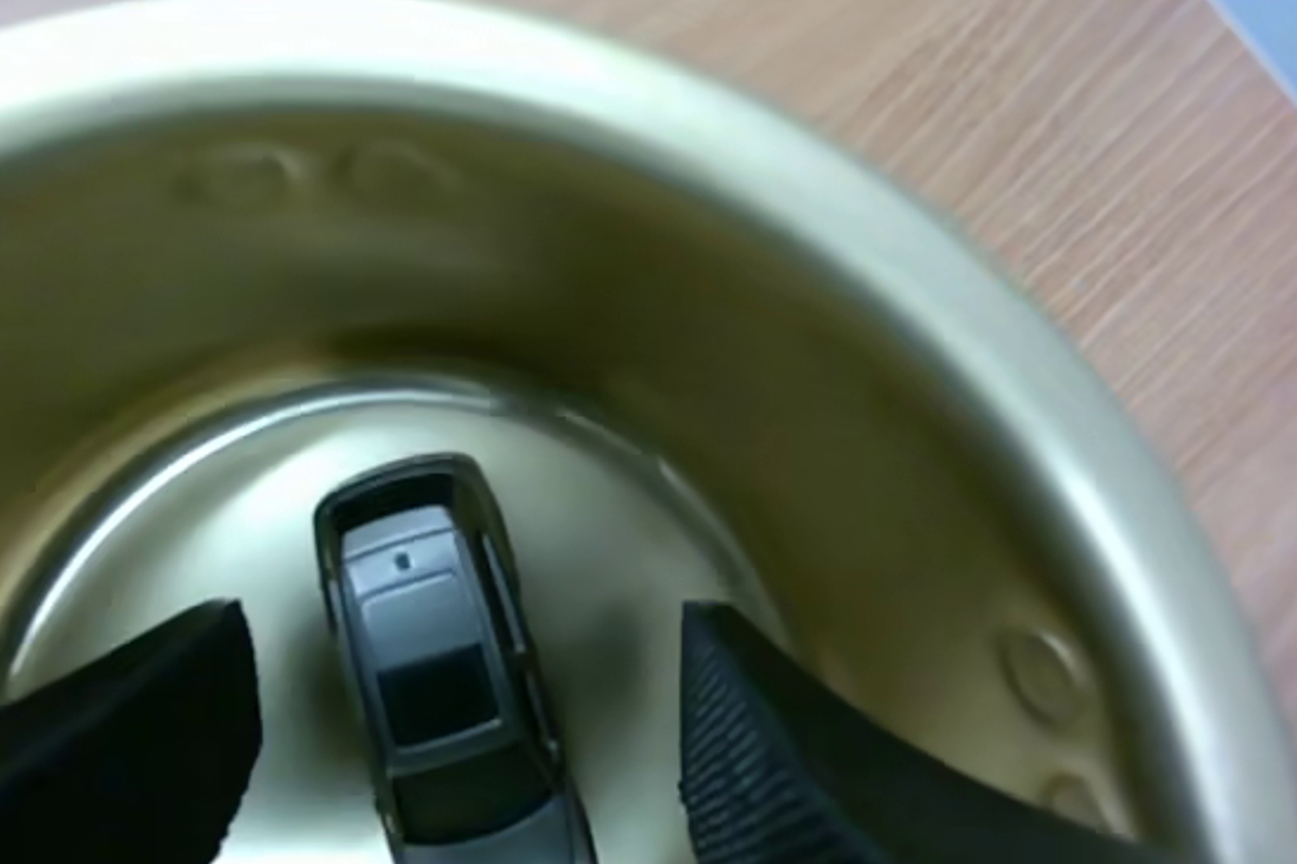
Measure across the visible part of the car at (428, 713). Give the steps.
True span: about 2.3 cm
Edges: (365, 731), (542, 681)
Span in the image = sqrt((542 - 365)^2 + (731 - 681)^2) = 184 px
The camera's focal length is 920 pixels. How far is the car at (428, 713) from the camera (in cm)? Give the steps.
Distance from the camera = focal length * true span / span in the image = 920 * 2.3 / 184 = 11.5 cm
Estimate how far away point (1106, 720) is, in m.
0.084
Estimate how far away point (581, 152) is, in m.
0.088
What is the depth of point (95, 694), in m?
0.088
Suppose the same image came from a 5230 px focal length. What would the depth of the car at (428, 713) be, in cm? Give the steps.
Distance from the camera = focal length * true span / span in the image = 5230 * 2.3 / 184 = 65.4 cm
